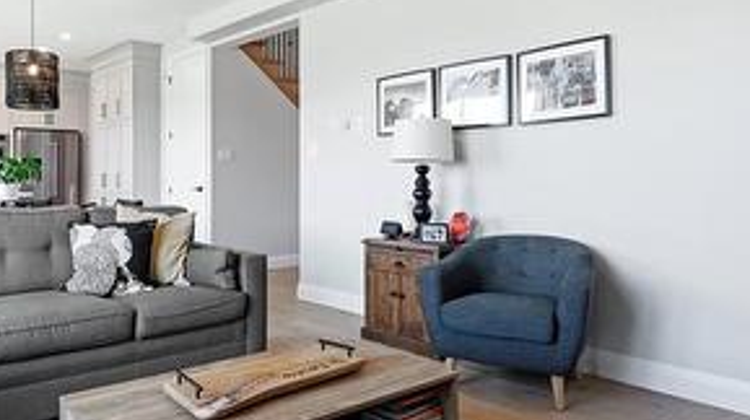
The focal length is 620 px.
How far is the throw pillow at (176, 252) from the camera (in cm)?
326.2
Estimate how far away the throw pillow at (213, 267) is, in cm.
317.0
